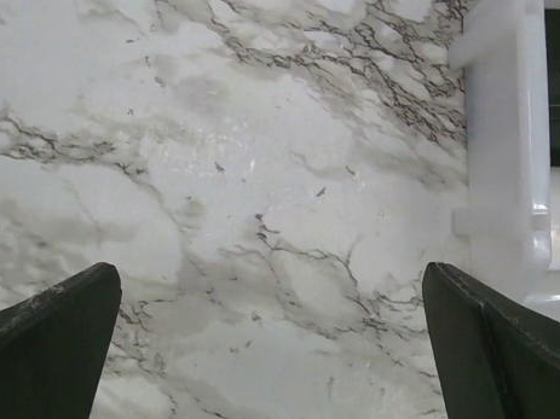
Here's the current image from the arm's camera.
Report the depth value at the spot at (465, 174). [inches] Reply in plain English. The spot at (465, 174) lies at roughly 11.3 inches from the camera.
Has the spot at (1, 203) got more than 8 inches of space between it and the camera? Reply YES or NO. YES
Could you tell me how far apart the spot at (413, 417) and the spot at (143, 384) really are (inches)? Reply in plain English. The spot at (413, 417) and the spot at (143, 384) sit about 5.7 inches from each other.
